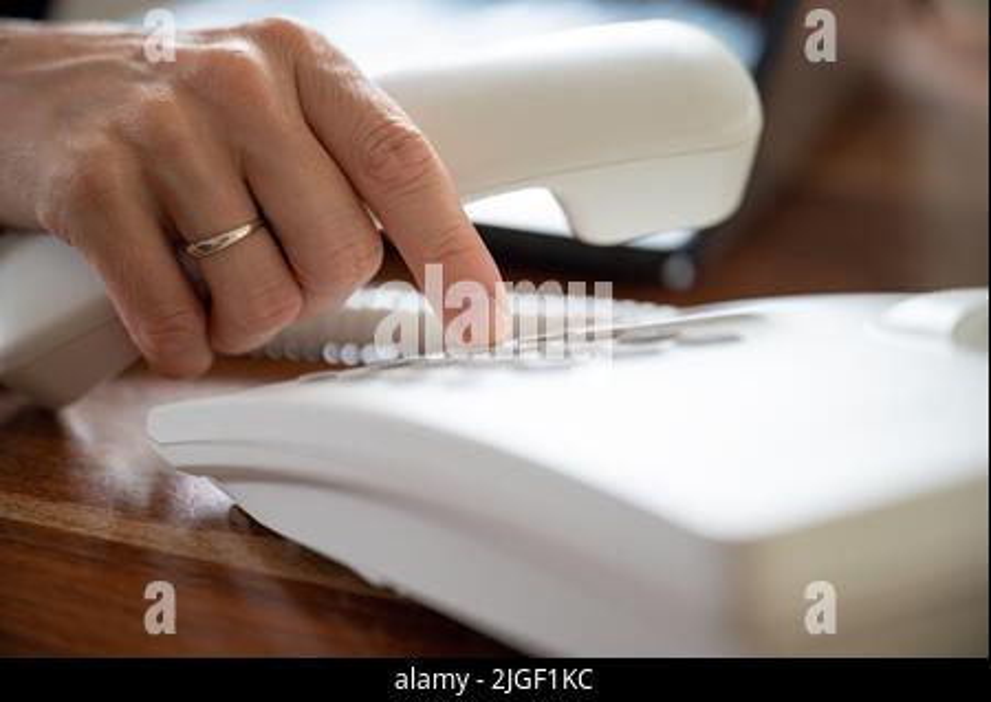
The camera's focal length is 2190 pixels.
Prompt: Please verify whether the lens is less than 300 mm from the spot at (518, 137). (yes/no)
Response: No

Prompt: Is it the spot at (263, 179) or the spot at (893, 571) that's closer to the camera?
Response: The spot at (893, 571)

Prompt: i need the depth for the gold ring at (223, 238)
[millimetres]
Response: 505 mm

